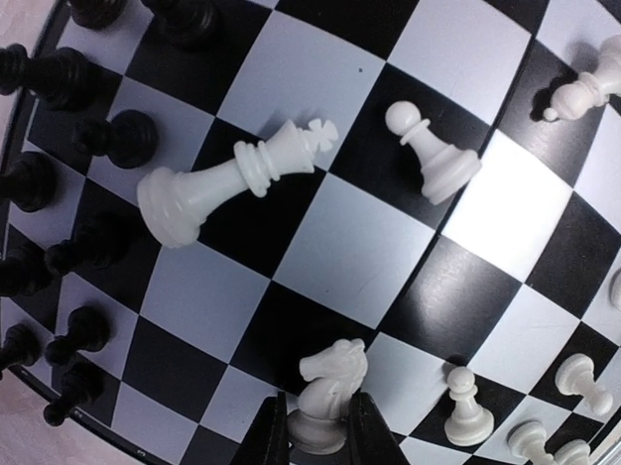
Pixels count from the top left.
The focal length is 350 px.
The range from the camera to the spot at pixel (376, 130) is 3 inches.
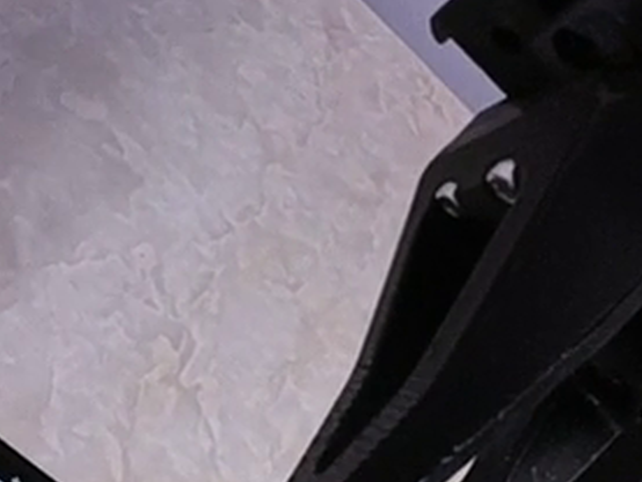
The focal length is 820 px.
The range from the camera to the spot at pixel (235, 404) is 14 inches.
